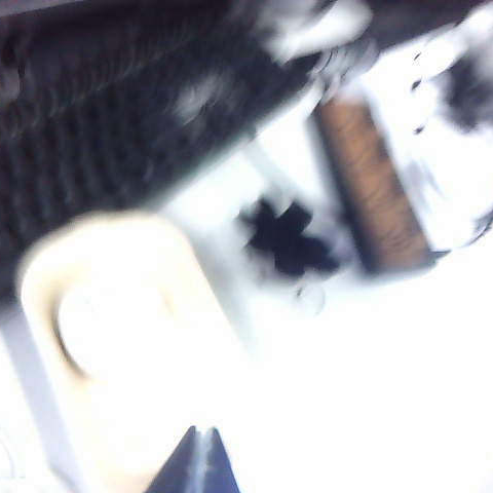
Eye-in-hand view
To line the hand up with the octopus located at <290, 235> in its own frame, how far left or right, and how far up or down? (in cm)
4.6 centimetres to the right, then 12.2 centimetres down
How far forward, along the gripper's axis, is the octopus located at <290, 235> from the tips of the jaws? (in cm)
about 32.3 centimetres
